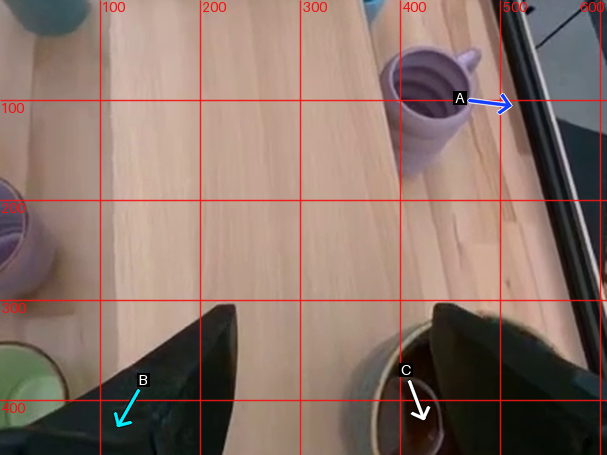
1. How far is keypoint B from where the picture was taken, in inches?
2.3 in
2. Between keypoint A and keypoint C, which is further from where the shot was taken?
keypoint A
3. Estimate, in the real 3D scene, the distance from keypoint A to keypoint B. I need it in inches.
23.9 in
